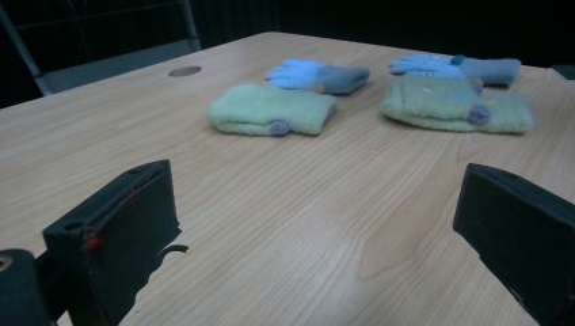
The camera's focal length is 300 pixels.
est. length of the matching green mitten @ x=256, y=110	10.7 centimetres
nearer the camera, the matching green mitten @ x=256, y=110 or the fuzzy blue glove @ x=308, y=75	the matching green mitten
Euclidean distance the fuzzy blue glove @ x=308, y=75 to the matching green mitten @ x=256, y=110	12.0 centimetres
